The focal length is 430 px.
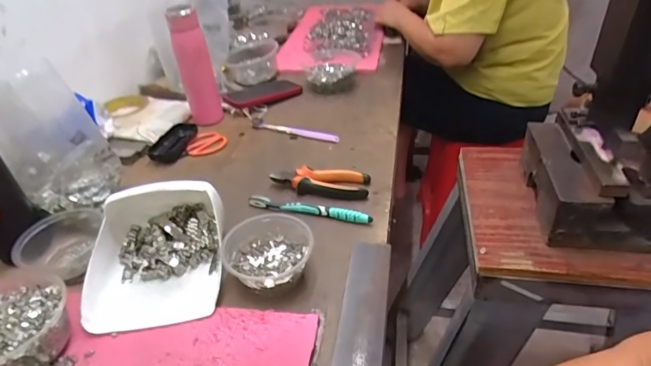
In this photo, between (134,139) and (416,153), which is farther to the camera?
(416,153)

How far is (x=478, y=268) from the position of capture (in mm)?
571

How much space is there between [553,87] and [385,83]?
18.58 inches

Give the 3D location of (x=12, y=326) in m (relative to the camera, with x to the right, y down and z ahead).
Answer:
(-0.304, 0.139, 0.418)

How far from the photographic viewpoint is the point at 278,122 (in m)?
0.820

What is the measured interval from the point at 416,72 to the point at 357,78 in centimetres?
45.9

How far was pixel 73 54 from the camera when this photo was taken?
885 mm

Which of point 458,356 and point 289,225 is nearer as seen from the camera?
point 289,225

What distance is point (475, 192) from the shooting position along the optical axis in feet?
2.271

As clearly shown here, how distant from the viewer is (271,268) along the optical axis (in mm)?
517

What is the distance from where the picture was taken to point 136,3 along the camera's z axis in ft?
3.356

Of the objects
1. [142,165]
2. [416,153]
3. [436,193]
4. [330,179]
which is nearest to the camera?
[330,179]

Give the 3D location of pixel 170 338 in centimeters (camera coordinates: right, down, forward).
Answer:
(-16.6, 16.6, 45.9)

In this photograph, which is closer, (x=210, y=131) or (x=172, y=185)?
(x=172, y=185)

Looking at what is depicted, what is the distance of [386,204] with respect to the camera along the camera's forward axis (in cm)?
62.6

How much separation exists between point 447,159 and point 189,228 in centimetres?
97.9

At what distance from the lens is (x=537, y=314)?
605mm

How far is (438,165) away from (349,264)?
1026 millimetres

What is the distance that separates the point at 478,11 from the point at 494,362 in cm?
74.6

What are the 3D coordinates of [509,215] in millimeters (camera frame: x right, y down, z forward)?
(275, 48, 642)

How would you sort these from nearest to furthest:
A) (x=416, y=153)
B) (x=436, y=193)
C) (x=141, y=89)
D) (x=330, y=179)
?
1. (x=330, y=179)
2. (x=141, y=89)
3. (x=436, y=193)
4. (x=416, y=153)

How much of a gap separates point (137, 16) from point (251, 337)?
34.35 inches

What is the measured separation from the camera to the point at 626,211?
0.540 m
